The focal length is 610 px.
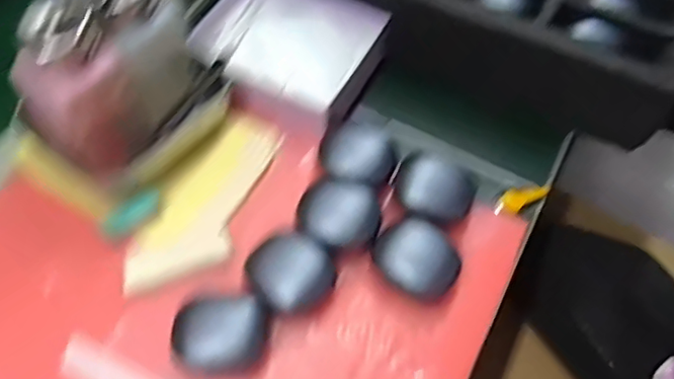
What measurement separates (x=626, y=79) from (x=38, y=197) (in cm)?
42.0

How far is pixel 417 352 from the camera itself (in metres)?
0.386

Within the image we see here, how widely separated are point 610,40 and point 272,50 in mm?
263

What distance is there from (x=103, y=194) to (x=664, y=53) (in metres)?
0.410

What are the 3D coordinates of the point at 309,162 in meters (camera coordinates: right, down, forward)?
(-0.020, -0.020, 0.444)

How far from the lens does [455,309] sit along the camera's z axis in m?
0.407

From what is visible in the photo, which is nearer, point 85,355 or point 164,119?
point 85,355

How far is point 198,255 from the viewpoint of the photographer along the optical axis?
0.403m

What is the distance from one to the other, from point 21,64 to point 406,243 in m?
0.260

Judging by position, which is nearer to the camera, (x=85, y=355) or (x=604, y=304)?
(x=85, y=355)

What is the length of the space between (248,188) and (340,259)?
8.8 cm

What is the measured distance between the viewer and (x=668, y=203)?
3.068 feet

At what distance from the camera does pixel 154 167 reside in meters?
0.426

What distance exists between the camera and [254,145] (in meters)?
0.450

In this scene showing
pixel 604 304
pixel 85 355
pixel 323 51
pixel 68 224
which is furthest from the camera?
pixel 604 304

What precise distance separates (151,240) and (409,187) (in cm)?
18.0

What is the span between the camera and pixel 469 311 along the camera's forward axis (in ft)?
1.344

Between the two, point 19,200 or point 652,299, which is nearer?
point 19,200

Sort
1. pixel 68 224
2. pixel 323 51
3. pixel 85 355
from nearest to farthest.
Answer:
pixel 85 355 → pixel 68 224 → pixel 323 51

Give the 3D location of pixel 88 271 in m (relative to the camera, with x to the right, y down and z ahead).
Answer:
(-0.163, 0.053, 0.398)

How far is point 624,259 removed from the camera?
591 mm

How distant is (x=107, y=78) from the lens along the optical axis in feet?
1.236

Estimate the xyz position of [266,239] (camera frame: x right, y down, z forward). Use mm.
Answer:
(-47, 33, 403)
